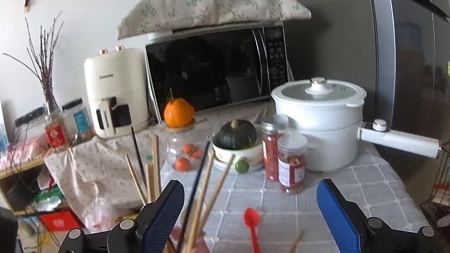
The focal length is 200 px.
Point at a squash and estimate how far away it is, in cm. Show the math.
Position in the image: (236, 134)
Opposite edges: (215, 134), (256, 134)
Size in pixels = 256 - 215 = 41 px
Physical size ≈ 10.4 cm
Depth = focal length · physical size / size in pixels = 200 · 10.4 / 41 = 50.7 cm
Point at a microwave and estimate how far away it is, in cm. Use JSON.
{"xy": [214, 67], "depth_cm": 58.5}
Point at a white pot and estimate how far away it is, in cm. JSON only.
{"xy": [324, 109], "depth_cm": 37.9}
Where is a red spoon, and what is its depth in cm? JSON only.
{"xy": [250, 214], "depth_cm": 36.2}
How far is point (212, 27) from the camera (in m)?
0.546
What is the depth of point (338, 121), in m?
0.390
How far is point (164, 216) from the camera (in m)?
0.085
